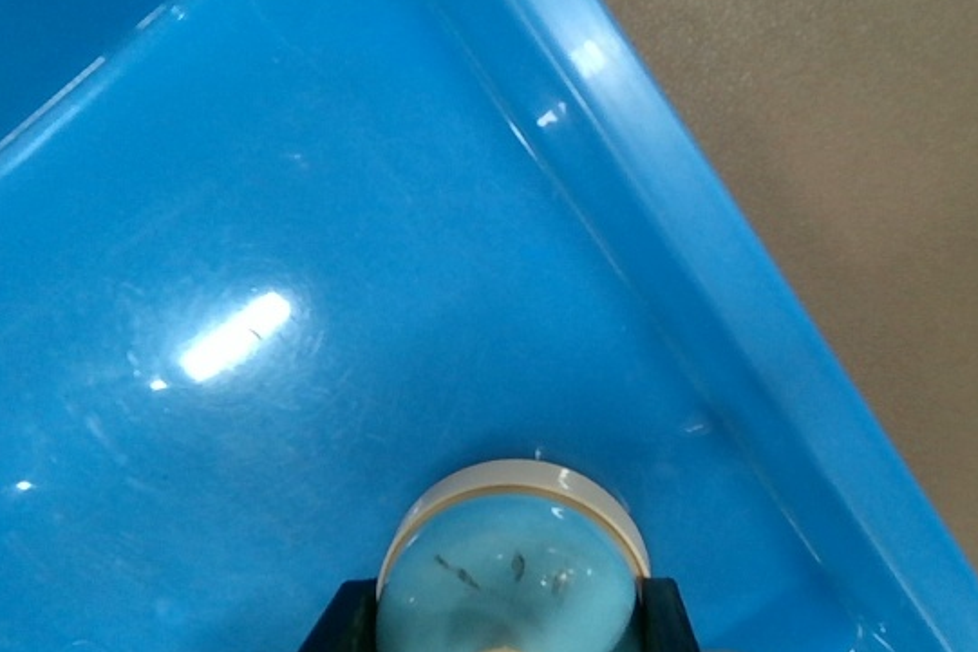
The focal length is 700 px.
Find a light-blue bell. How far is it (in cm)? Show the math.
Pixel: (512, 616)
Opposite edges: (377, 601), (638, 624)
Size in pixels = √((638 − 377)² + (624 − 601)²) = 262 px
Actual size ≈ 5.3 cm
Distance = focal length × actual size / size in pixels = 700 × 5.3 / 262 = 14.2 cm
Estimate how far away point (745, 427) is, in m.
0.155
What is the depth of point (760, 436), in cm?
15.1
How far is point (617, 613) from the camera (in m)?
0.138
